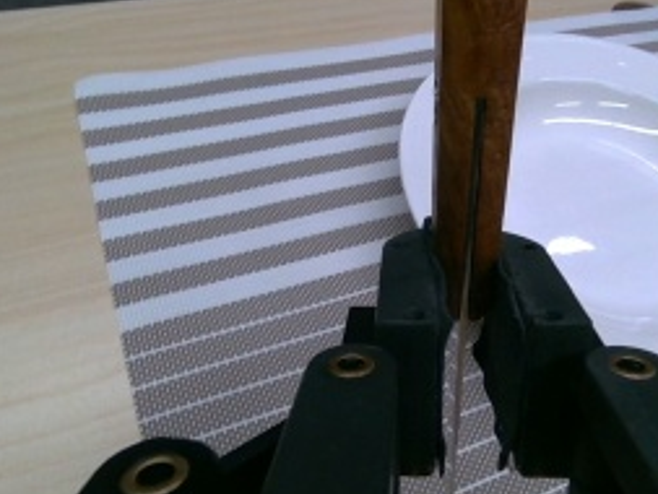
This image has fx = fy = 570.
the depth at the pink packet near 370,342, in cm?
Not in view

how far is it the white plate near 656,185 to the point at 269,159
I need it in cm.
About 20.1 cm

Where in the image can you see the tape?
Not in view

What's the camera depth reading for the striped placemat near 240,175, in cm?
About 28.1 cm

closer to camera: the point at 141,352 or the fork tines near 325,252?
No fork tines in this image

